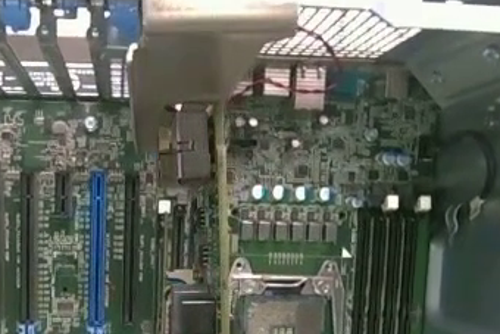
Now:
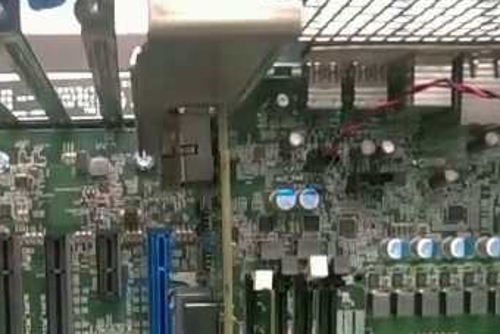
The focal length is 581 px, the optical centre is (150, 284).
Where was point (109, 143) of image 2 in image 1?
[67, 112]
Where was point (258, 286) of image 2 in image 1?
[161, 210]
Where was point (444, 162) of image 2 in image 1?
[296, 135]
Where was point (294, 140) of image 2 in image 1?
hidden
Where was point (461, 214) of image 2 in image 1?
[306, 171]
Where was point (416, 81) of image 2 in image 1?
[267, 79]
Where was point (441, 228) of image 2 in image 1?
[293, 180]
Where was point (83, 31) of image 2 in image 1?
[40, 43]
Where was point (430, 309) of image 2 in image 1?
[283, 235]
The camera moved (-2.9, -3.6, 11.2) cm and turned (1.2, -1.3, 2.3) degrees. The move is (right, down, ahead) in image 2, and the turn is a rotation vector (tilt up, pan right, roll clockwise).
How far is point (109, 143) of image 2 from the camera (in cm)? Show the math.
In image 1: (67, 112)
Lens distortion: small
With the camera's turn undone = (67, 112) rotated by (-1.2, 1.3, -2.3) degrees = (74, 129)
Shift in x = 74 - 109 = -35 px
Pixels from centre = 74 - 150 = -76 px
Depth = (focal length × move right - pixels from centre × move ahead) / shift = (581 × (-2.9) - (-76) × 11.2) / (-35) = (-1684.9 - (-851.2)) / (-35) = -833.7 / (-35) = 23.8 cm
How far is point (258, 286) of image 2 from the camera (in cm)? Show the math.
In image 1: (161, 210)
Lens distortion: small
With the camera's turn undone = (161, 210) rotated by (-1.2, 1.3, -2.3) degrees = (171, 222)
Shift in x = 171 - 258 = -87 px
Pixels from centre = 171 - 150 = 21 px
Depth = (focal length × move right - pixels from centre × move ahead) / shift = (581 × (-2.9) - 21 × 11.2) / (-87) = (-1684.9 - 235.2) / (-87) = -1920.1 / (-87) = 22.1 cm
